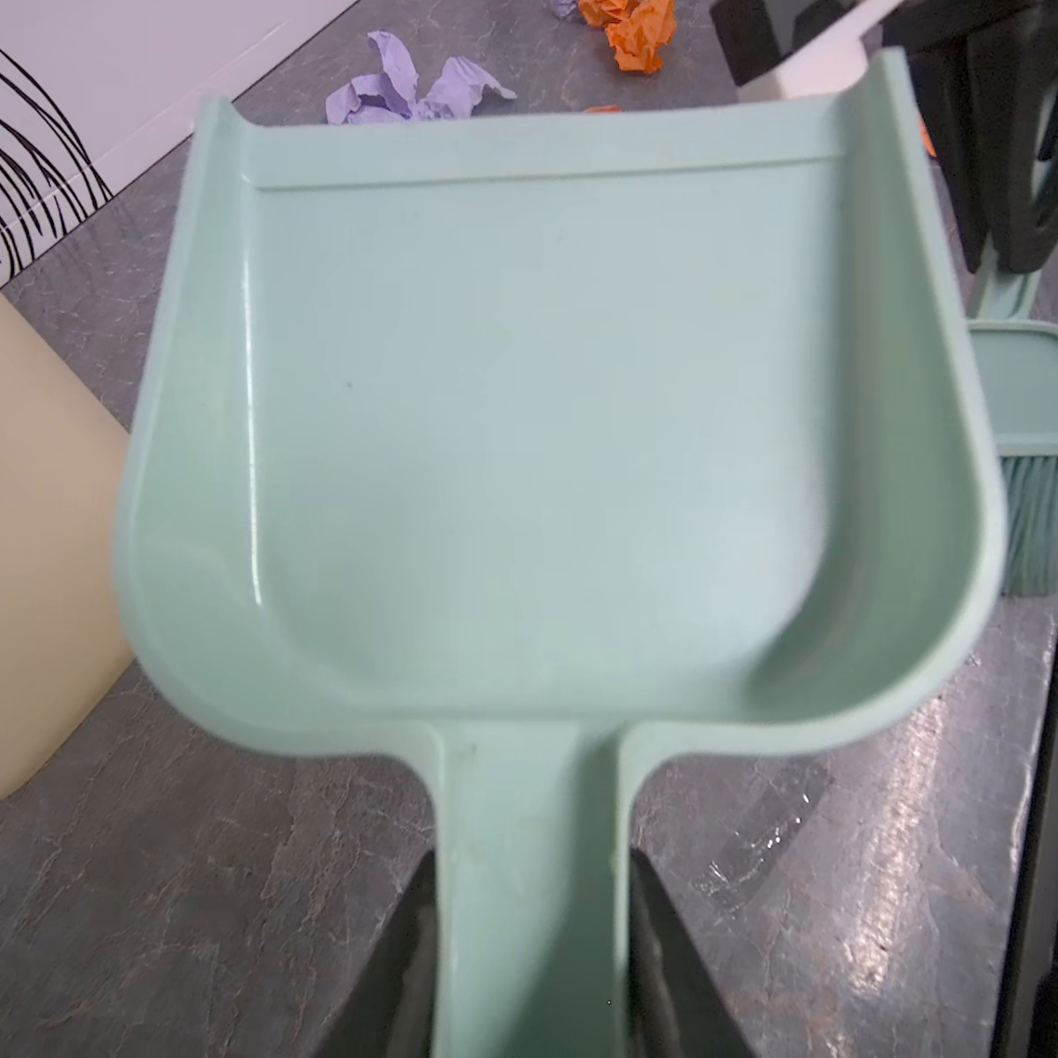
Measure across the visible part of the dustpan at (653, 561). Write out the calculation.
Actual span ≈ 12.9 cm
Opposite edges: (119, 599), (1006, 537)
Span in the image = sqrt((1006 - 119)^2 + (599 - 537)^2) = 889 px
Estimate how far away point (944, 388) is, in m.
0.096
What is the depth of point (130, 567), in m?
0.091
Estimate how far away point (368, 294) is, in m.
0.128
